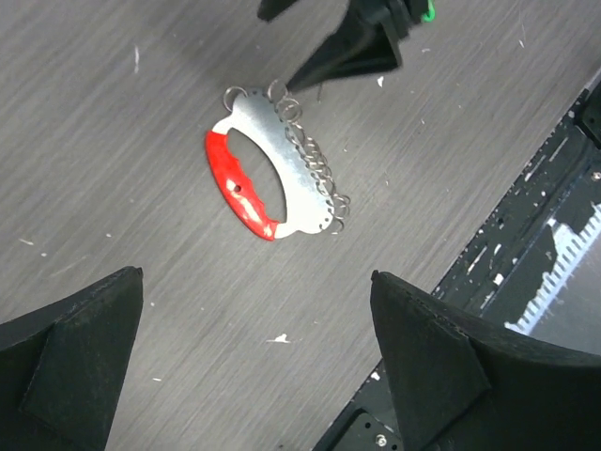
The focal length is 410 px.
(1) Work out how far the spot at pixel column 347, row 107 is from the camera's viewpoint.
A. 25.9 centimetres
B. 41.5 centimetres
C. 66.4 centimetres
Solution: B. 41.5 centimetres
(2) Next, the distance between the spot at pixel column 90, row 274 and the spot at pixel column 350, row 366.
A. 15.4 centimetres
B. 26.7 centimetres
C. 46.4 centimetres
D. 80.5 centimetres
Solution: B. 26.7 centimetres
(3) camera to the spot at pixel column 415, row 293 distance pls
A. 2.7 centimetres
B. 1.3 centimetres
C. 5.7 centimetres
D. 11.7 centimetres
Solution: D. 11.7 centimetres
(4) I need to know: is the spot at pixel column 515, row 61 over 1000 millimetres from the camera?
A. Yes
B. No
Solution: B. No
